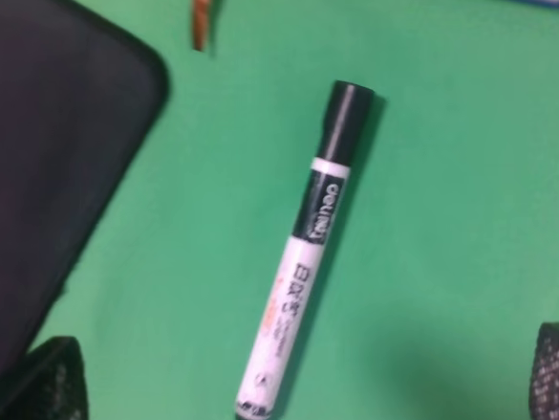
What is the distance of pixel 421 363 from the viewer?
247mm

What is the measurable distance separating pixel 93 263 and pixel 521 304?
189mm

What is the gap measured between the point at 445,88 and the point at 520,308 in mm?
97

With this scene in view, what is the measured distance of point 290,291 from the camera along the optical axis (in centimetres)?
23.6

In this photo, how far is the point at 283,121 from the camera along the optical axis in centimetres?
25.1

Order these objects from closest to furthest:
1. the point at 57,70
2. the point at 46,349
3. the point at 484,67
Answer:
the point at 46,349
the point at 484,67
the point at 57,70

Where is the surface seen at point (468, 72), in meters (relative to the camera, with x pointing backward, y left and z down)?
(-0.240, -0.078, -0.057)

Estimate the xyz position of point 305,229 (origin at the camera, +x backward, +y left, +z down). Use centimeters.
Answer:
(-23.4, -1.1, 0.8)

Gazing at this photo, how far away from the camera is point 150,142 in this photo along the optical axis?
26.0 centimetres

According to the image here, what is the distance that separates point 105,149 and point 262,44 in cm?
8.4

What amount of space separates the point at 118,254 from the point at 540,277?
184mm

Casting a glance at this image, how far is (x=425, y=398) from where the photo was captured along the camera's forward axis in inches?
9.75

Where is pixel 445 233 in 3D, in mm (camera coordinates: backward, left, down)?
(-244, -70, 10)

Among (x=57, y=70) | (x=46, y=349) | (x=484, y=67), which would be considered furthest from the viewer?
(x=57, y=70)

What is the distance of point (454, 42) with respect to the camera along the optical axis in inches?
9.48

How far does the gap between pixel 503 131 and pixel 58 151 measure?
19.3 cm

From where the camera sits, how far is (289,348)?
0.242 meters

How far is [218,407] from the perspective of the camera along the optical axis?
0.858ft

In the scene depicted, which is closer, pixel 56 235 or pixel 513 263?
pixel 513 263

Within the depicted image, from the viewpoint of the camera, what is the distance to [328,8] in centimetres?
24.7

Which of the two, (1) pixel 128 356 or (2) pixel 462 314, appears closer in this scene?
(2) pixel 462 314

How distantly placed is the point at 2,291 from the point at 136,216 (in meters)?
0.072

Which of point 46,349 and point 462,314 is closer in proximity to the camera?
point 46,349
